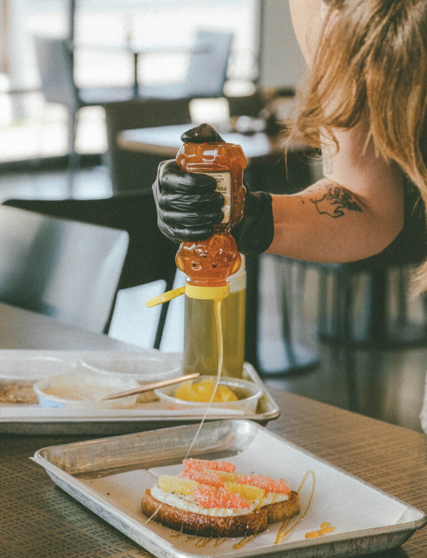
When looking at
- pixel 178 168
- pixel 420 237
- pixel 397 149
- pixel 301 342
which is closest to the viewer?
pixel 178 168

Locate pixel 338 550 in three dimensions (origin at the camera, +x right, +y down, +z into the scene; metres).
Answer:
(0.11, 0.25, 0.69)

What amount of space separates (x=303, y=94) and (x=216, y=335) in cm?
40

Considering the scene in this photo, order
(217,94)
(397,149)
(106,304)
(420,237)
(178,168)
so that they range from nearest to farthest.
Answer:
1. (178,168)
2. (397,149)
3. (106,304)
4. (420,237)
5. (217,94)

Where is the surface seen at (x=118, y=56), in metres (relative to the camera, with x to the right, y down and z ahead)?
(-0.79, -1.86, 6.32)

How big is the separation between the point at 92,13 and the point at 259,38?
162 centimetres

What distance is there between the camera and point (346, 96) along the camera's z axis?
42.1 inches

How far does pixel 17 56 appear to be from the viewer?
6211mm

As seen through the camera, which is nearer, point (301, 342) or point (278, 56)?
point (301, 342)

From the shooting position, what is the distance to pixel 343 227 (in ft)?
4.10

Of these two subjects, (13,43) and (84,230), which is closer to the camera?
(84,230)

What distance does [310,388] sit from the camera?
287 centimetres

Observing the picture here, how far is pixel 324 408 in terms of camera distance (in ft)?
3.68

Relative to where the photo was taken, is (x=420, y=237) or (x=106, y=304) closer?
(x=106, y=304)

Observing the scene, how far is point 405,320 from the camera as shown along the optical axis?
3.63 metres

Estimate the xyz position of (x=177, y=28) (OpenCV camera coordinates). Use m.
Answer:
(-0.31, -2.20, 6.60)

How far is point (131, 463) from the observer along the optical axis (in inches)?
34.7

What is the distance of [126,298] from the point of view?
12.8 ft

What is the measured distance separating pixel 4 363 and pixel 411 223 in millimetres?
1472

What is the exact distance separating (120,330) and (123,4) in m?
4.05

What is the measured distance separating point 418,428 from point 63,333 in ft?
4.56

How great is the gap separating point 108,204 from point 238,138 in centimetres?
133

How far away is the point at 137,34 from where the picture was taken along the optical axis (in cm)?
643
